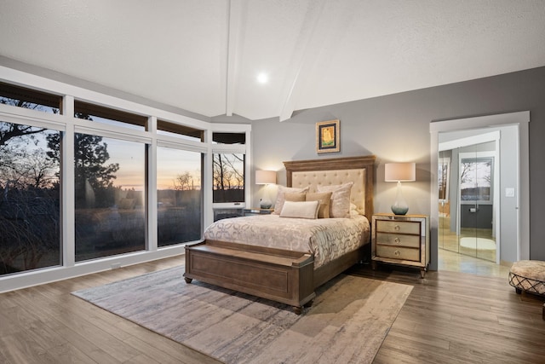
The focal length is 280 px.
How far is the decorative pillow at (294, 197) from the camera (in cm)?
436.9
